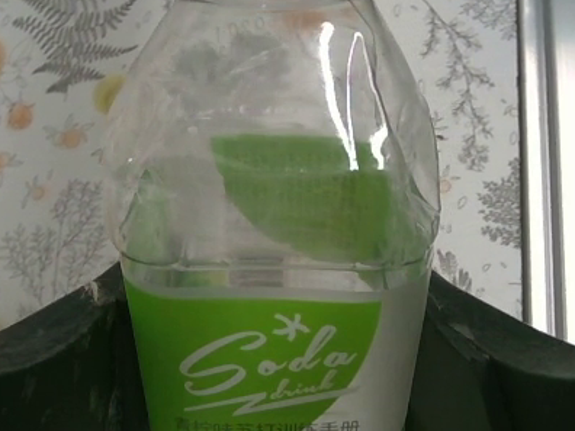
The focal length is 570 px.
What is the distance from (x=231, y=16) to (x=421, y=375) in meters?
0.067

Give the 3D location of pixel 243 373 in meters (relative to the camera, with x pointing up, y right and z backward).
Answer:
(-0.025, -0.007, -0.092)

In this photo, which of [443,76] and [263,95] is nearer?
[263,95]

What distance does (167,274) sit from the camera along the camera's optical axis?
85 millimetres

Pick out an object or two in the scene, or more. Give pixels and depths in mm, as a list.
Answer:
- green-labelled bottle (278, 263): 83 mm

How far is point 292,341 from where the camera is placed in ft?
0.291

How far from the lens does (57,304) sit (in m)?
0.093

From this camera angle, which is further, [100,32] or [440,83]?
[100,32]

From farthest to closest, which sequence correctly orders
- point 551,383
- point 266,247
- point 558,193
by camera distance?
point 558,193 → point 266,247 → point 551,383

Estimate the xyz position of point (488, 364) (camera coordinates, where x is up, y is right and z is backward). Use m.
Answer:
(-0.019, 0.026, -0.075)

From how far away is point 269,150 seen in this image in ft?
0.255

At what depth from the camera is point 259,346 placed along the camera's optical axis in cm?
8.9

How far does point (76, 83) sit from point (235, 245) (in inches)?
13.72

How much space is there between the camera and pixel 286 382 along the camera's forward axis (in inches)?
3.66

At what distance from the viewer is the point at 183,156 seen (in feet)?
0.261

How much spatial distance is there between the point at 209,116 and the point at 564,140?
0.320m

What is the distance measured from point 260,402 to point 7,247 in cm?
33.2

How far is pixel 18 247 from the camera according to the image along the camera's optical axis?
37.2 centimetres
